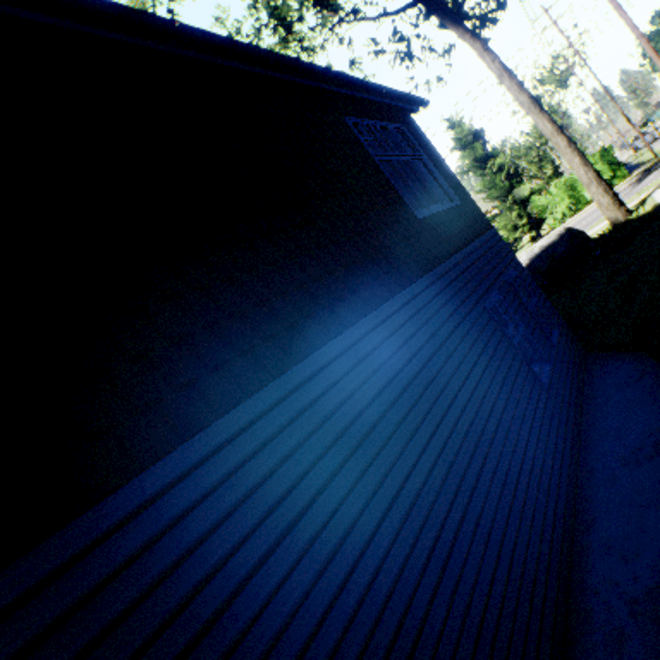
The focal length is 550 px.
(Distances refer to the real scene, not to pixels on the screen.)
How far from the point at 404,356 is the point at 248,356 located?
2145 millimetres

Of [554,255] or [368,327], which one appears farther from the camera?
[554,255]

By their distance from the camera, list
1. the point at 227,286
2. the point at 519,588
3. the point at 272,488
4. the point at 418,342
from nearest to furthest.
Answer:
the point at 272,488, the point at 227,286, the point at 519,588, the point at 418,342

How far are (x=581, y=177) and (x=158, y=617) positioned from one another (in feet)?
62.7

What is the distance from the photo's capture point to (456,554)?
4.69 metres

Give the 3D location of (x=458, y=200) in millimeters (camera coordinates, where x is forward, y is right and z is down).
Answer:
(10937, 2668, -2707)

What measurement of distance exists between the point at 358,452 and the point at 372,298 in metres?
2.03

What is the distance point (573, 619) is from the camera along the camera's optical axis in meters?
5.30

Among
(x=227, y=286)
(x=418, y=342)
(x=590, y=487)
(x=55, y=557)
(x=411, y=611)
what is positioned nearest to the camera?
(x=55, y=557)

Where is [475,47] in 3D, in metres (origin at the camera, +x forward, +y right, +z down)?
(18.12, 5.16, -10.11)

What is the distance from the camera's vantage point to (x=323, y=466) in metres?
4.16

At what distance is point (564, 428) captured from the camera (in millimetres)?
8112

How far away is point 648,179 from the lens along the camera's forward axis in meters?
24.0

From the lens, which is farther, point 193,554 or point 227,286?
point 227,286

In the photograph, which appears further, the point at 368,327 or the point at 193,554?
the point at 368,327

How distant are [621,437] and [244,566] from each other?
620 cm

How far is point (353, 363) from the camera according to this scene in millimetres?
5114

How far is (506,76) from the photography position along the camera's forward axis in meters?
18.0

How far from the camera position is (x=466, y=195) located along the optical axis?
11.7 metres

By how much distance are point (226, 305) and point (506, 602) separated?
11.3ft

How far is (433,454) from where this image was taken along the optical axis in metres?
5.25

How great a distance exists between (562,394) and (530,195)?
1206 inches

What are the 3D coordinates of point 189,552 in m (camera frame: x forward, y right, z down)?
(3.16, -0.70, 1.13)
